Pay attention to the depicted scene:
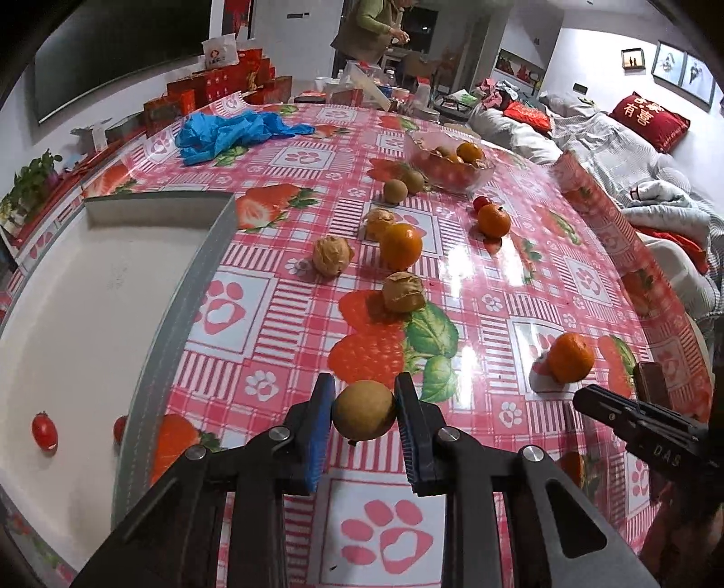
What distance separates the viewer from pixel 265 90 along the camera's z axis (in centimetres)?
179.9

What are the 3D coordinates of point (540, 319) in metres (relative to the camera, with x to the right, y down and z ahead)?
(0.156, 0.009, 0.213)

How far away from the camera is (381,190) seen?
0.963 feet

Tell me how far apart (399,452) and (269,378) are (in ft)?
0.278

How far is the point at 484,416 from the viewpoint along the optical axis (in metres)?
0.156

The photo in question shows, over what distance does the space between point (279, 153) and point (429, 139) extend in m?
0.211

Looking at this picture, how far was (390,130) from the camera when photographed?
0.447 meters

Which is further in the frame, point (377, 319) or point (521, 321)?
point (521, 321)

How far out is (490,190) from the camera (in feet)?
1.163

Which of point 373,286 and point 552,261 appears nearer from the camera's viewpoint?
point 373,286

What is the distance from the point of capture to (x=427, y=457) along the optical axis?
0.232 feet

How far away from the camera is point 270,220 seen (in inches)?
9.33

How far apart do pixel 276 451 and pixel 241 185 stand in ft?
0.943

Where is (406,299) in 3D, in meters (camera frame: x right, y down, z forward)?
(0.027, -0.006, 0.179)

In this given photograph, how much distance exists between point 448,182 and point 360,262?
0.582 ft

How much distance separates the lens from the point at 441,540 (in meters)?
0.108

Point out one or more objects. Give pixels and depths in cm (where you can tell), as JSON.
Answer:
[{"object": "cherry tomato", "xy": [481, 202], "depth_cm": 28.8}, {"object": "glass bowl", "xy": [453, 165]}, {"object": "large mandarin", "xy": [401, 245], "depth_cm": 19.9}, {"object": "small mandarin", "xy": [494, 220], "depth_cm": 25.8}, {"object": "round brown longan", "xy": [364, 410], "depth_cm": 10.4}, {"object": "strawberry-print tablecloth", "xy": [475, 272], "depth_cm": 23.5}]

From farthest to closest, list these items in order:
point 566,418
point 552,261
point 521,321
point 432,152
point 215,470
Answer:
point 432,152 > point 552,261 > point 521,321 > point 566,418 > point 215,470
